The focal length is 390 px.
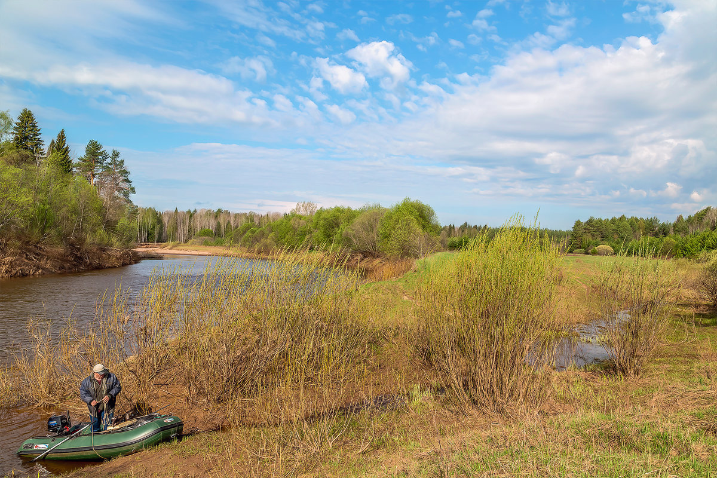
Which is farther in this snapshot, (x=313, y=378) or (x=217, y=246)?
(x=217, y=246)

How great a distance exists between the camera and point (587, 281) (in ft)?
71.5

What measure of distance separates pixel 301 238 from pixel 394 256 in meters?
20.9

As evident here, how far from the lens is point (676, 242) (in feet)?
104

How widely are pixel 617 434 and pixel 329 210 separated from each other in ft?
201

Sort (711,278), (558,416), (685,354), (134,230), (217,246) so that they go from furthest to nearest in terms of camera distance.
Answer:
(217,246), (134,230), (711,278), (685,354), (558,416)

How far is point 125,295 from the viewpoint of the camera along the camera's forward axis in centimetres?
2211

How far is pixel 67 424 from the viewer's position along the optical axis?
7.37 meters

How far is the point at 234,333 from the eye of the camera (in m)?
8.02

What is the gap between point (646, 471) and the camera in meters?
3.74

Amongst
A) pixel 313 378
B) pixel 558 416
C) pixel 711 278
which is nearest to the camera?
pixel 558 416

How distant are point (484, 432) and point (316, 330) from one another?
14.3ft

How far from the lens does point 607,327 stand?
9758 millimetres

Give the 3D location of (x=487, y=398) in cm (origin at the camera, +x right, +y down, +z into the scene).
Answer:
(209, 257, 623)

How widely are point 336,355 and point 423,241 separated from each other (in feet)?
96.4

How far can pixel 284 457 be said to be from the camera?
18.5ft

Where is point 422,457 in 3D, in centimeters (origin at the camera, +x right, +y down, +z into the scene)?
(79, 271, 477)

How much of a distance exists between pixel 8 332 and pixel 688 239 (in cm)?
4019

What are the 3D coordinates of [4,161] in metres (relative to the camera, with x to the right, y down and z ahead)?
(-30.39, -6.69, 33.12)

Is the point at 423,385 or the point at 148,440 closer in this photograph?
the point at 148,440

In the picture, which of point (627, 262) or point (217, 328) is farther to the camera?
point (627, 262)

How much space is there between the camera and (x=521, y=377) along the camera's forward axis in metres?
6.09

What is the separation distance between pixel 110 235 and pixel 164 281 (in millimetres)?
44011
